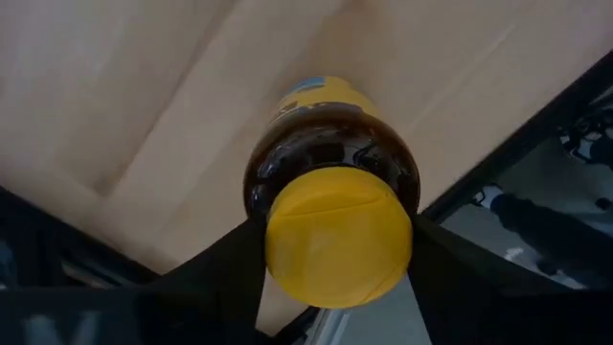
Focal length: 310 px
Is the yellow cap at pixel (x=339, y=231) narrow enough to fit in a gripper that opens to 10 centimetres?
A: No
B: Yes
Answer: B
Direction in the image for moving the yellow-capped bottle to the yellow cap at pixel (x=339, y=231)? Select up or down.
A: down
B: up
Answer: A
